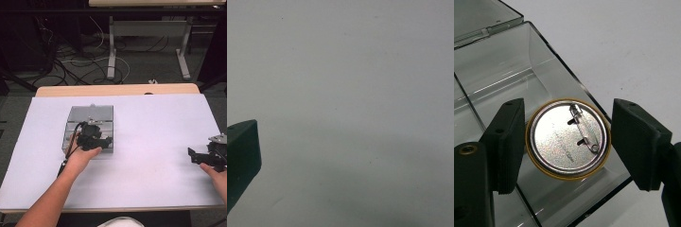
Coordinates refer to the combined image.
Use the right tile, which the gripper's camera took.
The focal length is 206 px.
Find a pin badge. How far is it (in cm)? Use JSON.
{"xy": [568, 139], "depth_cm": 10.4}
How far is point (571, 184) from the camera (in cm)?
13.9
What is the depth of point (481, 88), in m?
0.17
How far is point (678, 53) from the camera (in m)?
0.21
